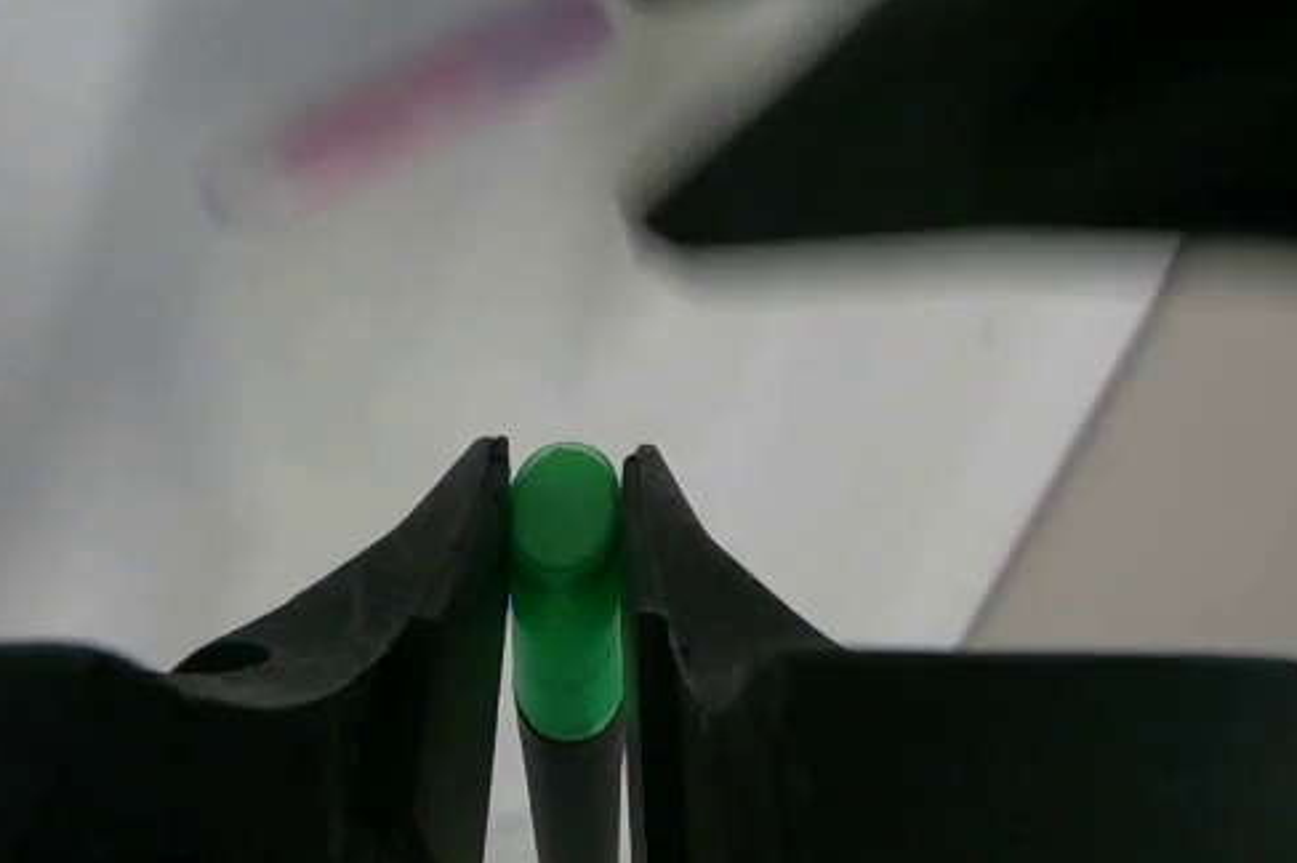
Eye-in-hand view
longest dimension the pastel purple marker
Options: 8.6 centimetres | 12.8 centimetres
12.8 centimetres
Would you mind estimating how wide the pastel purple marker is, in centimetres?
2.4 centimetres
